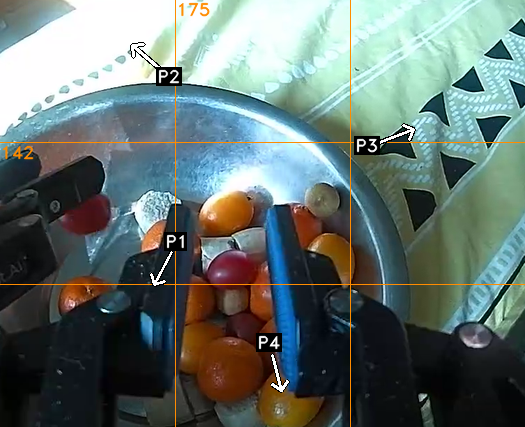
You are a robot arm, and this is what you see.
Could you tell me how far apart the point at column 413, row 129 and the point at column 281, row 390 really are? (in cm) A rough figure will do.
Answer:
26
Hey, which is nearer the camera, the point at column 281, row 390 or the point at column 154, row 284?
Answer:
point at column 154, row 284
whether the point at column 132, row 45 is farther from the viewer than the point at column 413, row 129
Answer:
Yes.
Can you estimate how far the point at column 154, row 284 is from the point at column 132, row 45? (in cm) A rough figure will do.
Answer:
42
